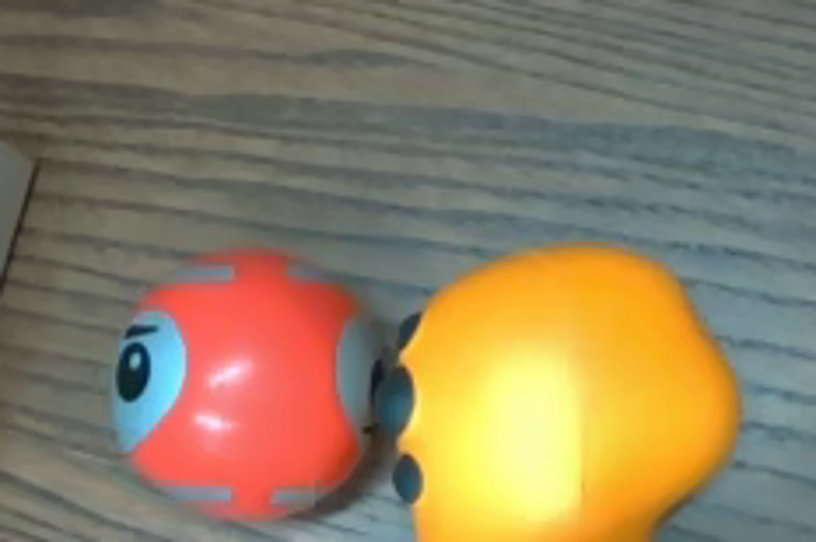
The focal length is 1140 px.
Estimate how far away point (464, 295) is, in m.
0.221
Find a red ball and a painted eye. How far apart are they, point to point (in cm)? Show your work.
Red ball: pixel (246, 351), depth: about 22.6 cm
Painted eye: pixel (155, 354), depth: about 22.8 cm
Offset in the image plane: about 1.9 cm
Depth offset = 22.8 - 22.6 = 0.2 cm
Total distance = sqrt(offset in the image plane^2 + depth offset^2) = sqrt(1.9^2 + 0.2^2) = 1.9 cm
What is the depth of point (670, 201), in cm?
27.0
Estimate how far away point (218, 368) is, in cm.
22.5
